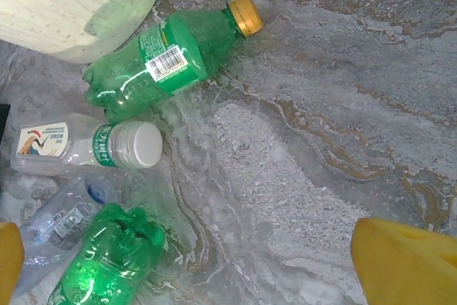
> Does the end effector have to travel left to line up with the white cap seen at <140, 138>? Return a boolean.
True
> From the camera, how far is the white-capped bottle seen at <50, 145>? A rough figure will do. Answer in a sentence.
The distance from the camera to the white-capped bottle seen at <50, 145> is 31 cm.
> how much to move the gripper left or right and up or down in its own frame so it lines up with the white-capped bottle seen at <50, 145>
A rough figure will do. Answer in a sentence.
To line the gripper up with the white-capped bottle seen at <50, 145> in its own frame, it should move 12 cm left and 9 cm down.
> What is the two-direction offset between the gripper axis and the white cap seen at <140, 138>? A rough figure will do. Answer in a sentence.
The in-plane displacement from the gripper axis to the white cap seen at <140, 138> amounts to 4 cm left and 7 cm down.
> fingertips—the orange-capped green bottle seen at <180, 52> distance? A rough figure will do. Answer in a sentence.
The orange-capped green bottle seen at <180, 52> sits 18 cm from the gripper's fingertips.
